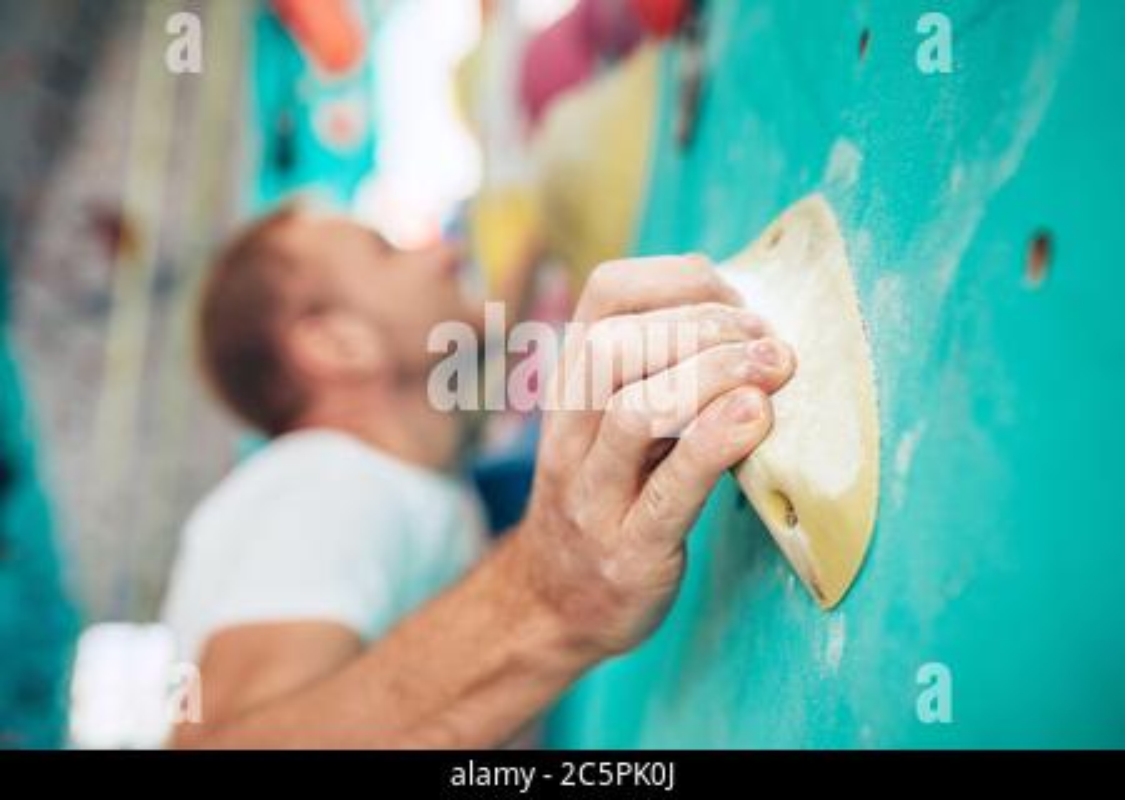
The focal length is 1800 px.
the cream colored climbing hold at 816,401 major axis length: 20.5 centimeters.
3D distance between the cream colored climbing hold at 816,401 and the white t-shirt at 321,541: 58.5 centimeters.
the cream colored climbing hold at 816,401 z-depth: 91.7 centimeters.
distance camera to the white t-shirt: 139.7 centimeters.
